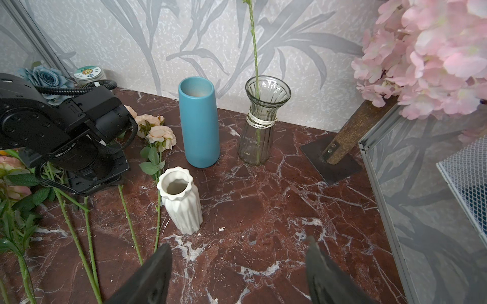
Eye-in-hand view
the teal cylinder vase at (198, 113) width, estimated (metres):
0.082
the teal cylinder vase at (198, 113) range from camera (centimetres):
34.8
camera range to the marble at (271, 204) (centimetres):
44.9
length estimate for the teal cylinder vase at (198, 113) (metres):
0.217
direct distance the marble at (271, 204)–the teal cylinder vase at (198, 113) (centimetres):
28.0
